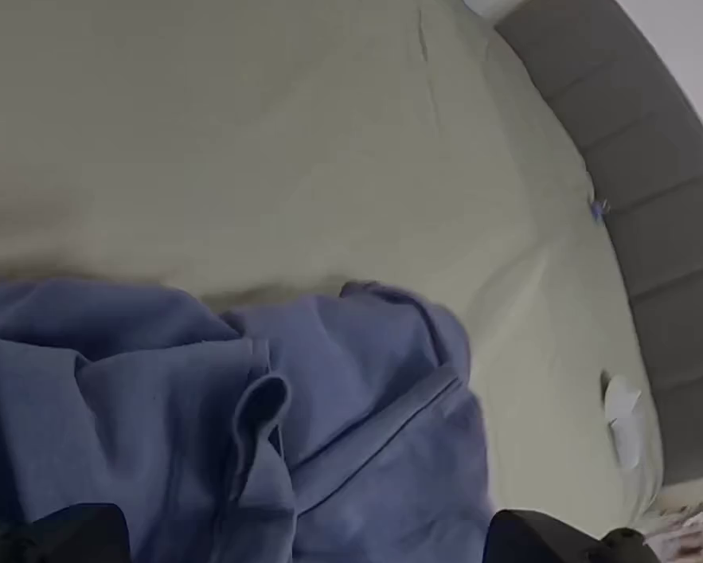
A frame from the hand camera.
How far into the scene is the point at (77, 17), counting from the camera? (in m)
It's 0.195 m away.
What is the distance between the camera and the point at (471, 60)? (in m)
The camera is 0.650 m from the point at (471, 60).
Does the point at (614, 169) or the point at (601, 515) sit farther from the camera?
The point at (614, 169) is the farther one.
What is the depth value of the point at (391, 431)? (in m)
I'd say 0.189 m.
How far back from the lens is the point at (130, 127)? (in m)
Somewhere near 0.197 m.
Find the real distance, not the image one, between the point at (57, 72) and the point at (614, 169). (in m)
My estimate is 0.882 m.
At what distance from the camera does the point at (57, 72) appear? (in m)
Roughly 0.177 m from the viewpoint.
